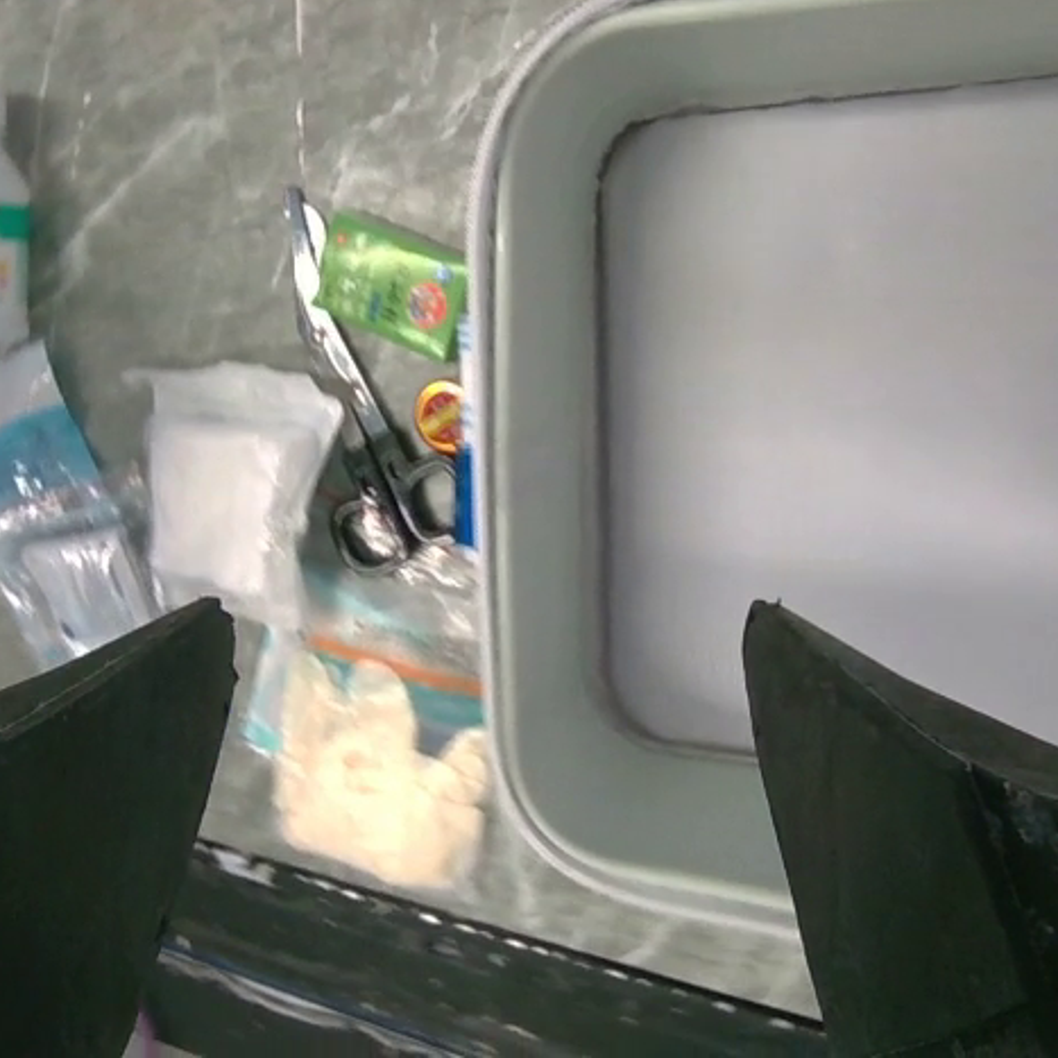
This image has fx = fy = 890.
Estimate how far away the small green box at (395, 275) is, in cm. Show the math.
Real span ≈ 3.6 cm
Edges: (375, 332), (412, 232)
Apparent span = sqrt((412 - 375)^2 + (332 - 232)^2) = 107 px
Distance = focal length * real span / apparent span = 890 * 3.6 / 107 = 29.9 cm
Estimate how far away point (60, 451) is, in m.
0.381
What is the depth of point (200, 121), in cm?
33.5
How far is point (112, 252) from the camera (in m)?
0.362
